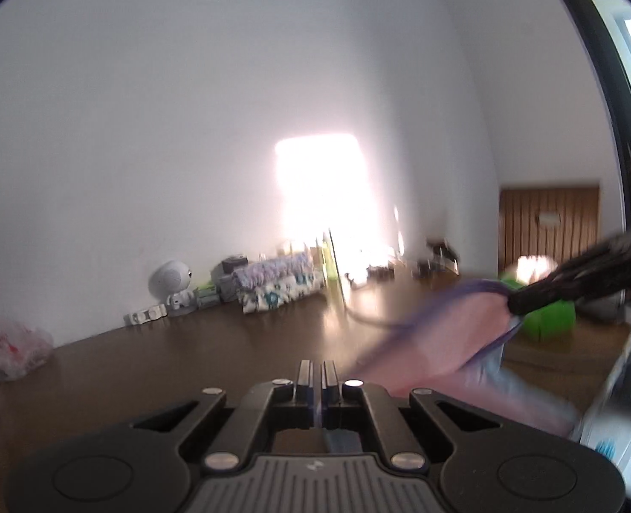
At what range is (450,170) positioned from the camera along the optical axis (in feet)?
3.574

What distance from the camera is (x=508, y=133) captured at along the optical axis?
114.0 cm

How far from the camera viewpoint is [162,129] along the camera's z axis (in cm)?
72.2

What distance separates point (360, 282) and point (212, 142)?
1.741 ft

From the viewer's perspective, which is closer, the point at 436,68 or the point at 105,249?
the point at 105,249

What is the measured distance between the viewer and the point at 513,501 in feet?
0.119

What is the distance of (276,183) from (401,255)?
476 millimetres

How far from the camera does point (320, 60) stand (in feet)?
2.820

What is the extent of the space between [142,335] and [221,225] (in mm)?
387

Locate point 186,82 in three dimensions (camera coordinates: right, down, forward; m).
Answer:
(-0.347, -0.487, 0.726)

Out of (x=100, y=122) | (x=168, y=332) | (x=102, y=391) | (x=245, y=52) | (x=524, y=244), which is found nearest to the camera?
(x=102, y=391)

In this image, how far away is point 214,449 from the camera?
0.059 meters

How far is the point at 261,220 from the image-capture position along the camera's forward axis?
33.64 inches

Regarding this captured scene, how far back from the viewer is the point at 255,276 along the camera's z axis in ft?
2.000

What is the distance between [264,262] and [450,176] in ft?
2.720

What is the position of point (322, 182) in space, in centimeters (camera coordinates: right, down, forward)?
(2.0, -21.5, 90.9)

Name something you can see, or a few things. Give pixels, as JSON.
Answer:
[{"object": "garment", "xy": [452, 331]}]

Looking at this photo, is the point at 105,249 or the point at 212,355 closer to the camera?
the point at 212,355
